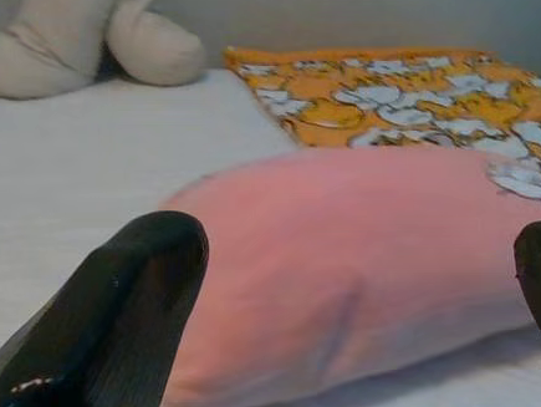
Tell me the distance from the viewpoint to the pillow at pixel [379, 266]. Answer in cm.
Close to 33.3 cm.
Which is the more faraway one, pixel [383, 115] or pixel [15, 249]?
The farther one is pixel [383, 115].
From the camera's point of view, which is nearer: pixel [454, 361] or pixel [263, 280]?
That would be pixel [263, 280].
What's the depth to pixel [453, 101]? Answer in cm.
102.5 cm or so.
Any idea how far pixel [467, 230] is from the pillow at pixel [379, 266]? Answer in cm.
Approximately 7.9 cm.
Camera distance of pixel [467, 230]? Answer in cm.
The camera is 35.8 cm from pixel [467, 230].
